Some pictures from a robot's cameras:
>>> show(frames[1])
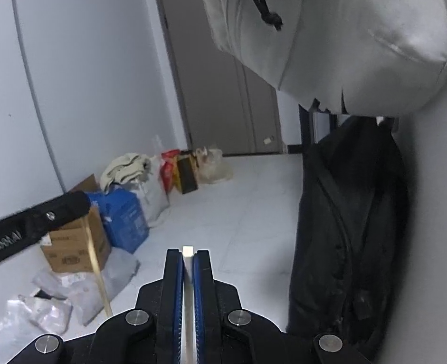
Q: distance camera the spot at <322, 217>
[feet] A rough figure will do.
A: Approximately 1 foot.
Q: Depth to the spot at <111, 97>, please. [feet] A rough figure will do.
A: Approximately 6 feet.
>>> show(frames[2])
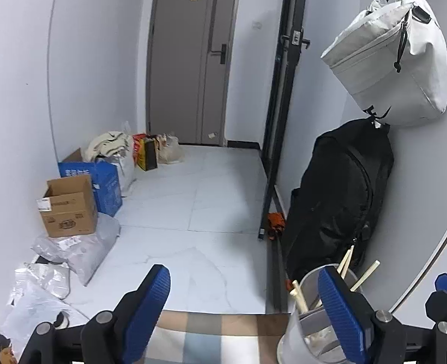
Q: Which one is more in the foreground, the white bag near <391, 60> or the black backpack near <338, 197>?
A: The white bag.
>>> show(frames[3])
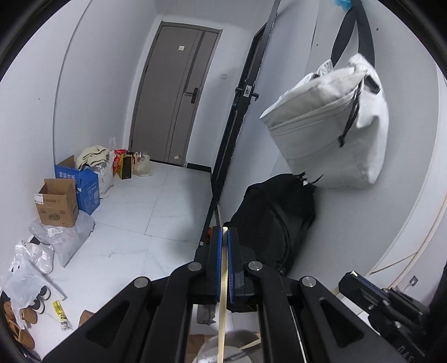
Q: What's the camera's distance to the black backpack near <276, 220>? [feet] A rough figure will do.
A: Approximately 1 foot.
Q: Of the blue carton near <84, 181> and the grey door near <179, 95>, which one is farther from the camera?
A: The grey door.
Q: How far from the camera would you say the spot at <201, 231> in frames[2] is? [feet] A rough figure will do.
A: Approximately 4 feet.
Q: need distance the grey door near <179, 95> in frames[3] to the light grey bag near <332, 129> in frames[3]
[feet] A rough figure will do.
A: Approximately 7 feet.
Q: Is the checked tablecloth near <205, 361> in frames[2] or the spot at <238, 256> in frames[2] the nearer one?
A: The checked tablecloth near <205, 361> in frames[2].
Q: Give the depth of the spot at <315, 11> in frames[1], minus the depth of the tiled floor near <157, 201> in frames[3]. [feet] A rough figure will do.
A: -4 feet.
